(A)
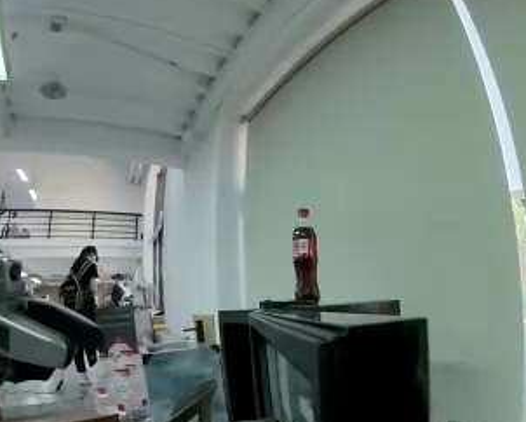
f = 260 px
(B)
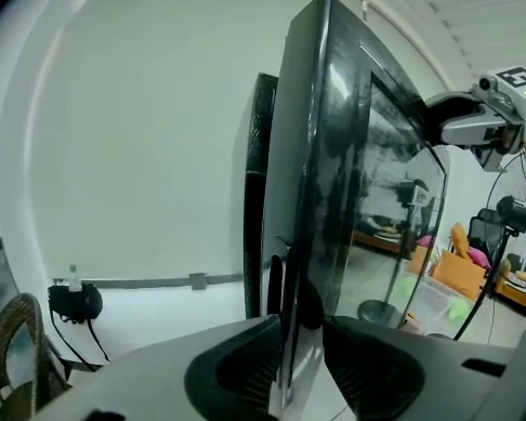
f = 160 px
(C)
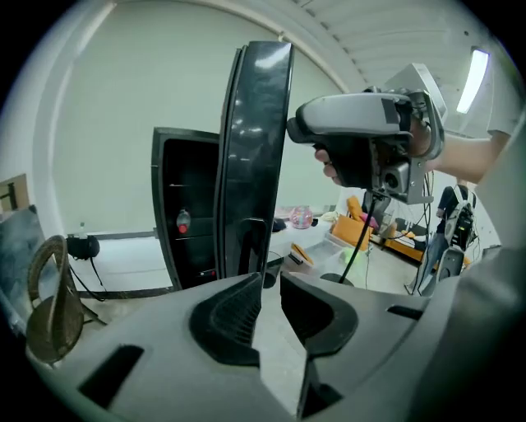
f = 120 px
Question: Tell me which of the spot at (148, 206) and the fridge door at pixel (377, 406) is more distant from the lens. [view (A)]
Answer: the spot at (148, 206)

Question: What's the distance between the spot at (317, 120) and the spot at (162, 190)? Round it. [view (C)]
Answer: 40 centimetres

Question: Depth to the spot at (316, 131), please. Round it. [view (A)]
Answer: 146 centimetres

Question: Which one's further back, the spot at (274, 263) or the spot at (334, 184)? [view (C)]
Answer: the spot at (334, 184)

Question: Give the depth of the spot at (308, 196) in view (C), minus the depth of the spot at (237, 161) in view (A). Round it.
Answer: -63 centimetres

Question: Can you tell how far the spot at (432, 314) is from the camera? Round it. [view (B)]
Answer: 64 centimetres

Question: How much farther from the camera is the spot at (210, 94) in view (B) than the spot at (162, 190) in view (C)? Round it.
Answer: 34 centimetres

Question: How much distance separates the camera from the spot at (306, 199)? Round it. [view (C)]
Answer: 162 centimetres

